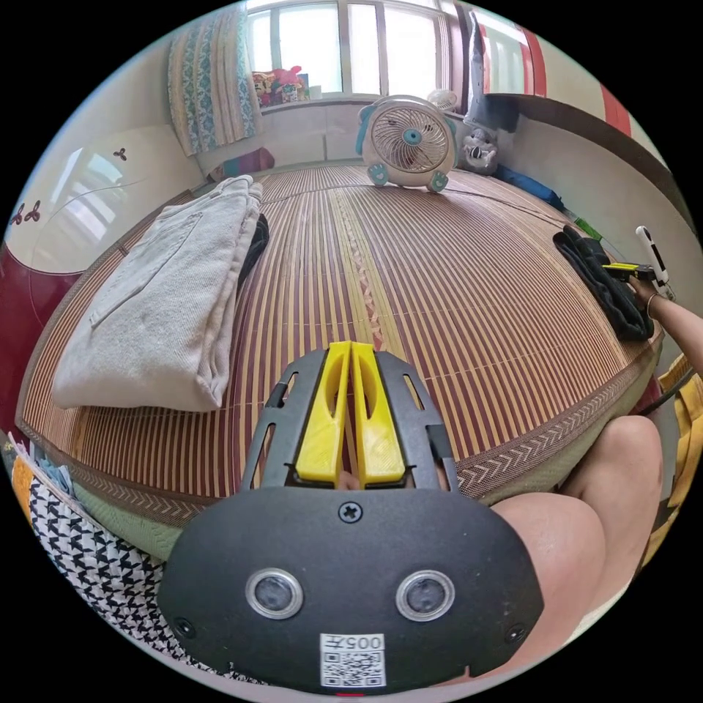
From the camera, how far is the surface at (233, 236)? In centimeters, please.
I'd say 16.2 cm.
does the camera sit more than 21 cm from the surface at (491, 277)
yes
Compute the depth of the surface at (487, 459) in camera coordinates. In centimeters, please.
Close to 14.7 cm.
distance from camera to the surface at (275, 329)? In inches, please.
Maybe 8.1 in.
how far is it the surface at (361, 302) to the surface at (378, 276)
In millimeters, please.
That's roughly 54 mm.
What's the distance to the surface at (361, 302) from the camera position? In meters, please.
Roughly 0.229 m from the viewpoint.
